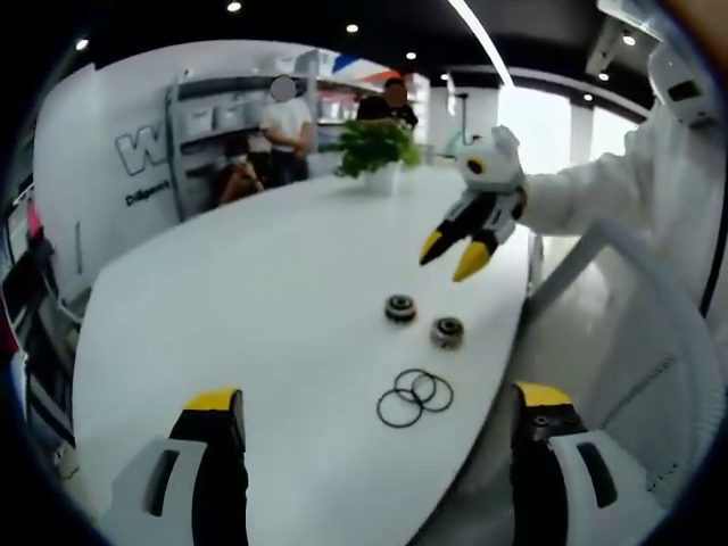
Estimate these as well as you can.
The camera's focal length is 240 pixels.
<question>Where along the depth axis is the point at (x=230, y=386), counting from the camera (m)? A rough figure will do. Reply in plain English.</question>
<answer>Around 0.22 m.</answer>
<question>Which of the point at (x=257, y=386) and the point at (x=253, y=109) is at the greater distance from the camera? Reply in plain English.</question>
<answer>the point at (x=253, y=109)</answer>
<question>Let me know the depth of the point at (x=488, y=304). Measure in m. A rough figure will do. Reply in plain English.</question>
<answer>It's about 0.33 m away.</answer>
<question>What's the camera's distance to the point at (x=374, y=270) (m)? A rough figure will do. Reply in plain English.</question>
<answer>Close to 0.42 m.</answer>
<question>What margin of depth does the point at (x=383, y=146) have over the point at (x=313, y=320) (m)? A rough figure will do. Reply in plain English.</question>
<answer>Looks like 0.45 m.</answer>
